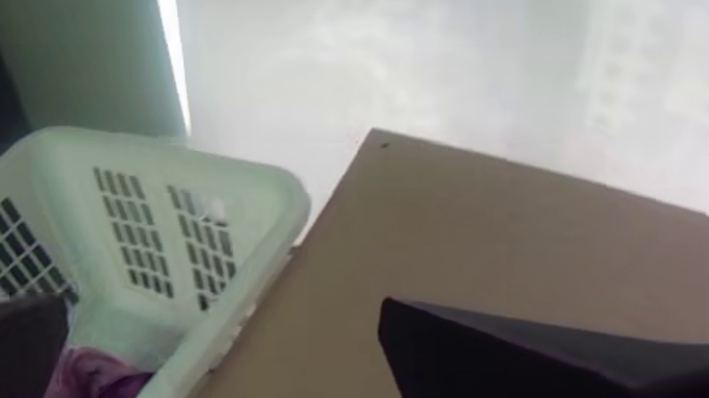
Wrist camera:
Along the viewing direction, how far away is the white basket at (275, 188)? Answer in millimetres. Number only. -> 465
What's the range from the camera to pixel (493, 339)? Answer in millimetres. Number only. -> 78
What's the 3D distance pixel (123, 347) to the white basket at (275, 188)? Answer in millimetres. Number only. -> 361
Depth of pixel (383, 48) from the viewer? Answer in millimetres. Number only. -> 671
